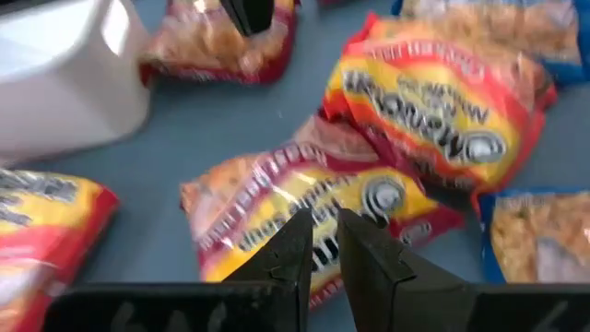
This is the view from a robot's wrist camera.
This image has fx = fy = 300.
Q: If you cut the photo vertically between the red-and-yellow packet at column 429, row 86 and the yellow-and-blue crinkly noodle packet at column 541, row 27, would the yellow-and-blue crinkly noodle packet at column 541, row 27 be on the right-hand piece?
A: yes
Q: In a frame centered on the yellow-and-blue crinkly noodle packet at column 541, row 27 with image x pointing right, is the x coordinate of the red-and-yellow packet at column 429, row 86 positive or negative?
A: negative
